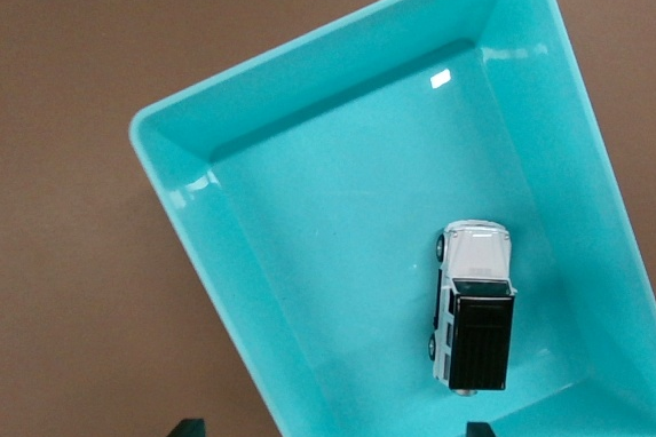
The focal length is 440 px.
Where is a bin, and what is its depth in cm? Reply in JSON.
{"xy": [184, 190], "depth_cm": 27.6}
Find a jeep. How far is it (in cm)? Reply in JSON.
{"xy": [472, 307], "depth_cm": 31.0}
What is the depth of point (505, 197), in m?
0.354
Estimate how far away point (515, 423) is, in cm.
37.1
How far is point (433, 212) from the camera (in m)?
0.353
